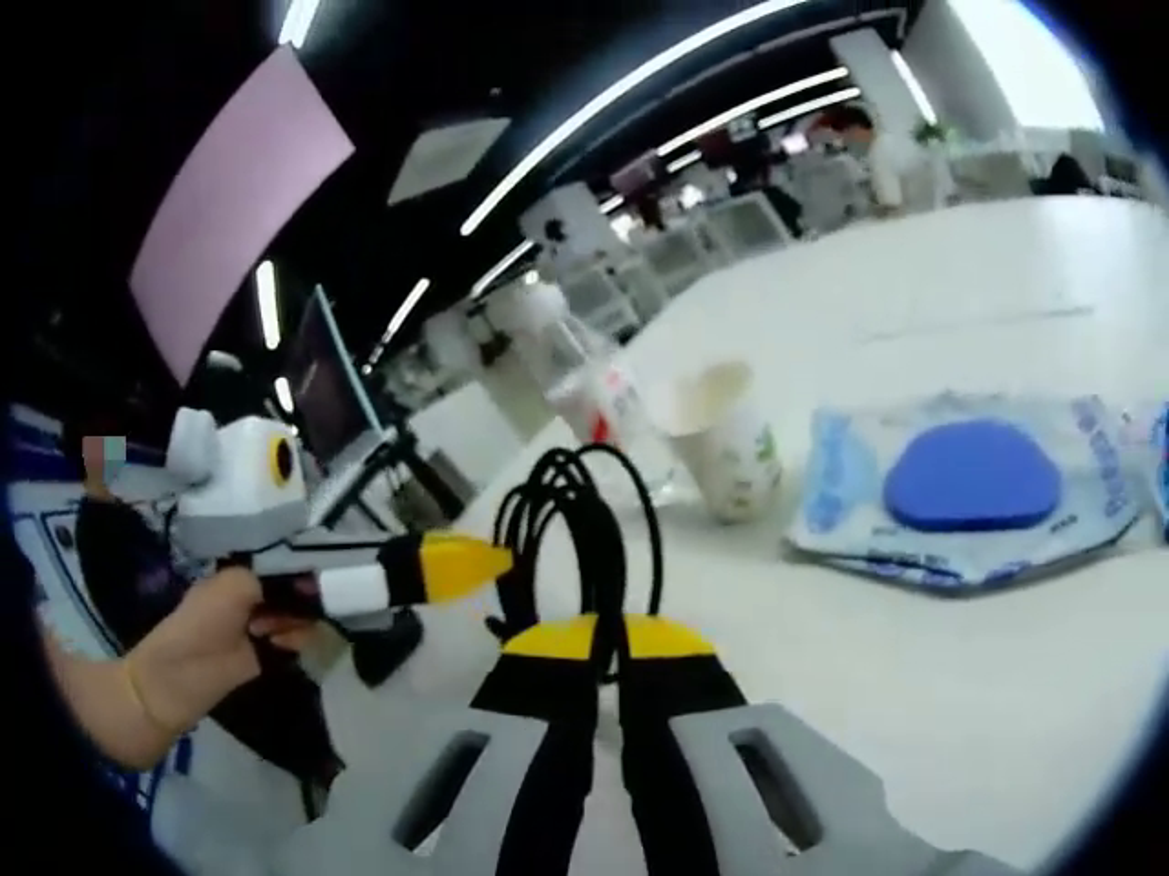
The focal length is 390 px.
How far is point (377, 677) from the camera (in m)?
0.272
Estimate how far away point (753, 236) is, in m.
1.810
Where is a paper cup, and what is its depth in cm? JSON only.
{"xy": [724, 466], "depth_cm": 20.2}
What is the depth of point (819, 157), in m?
1.476
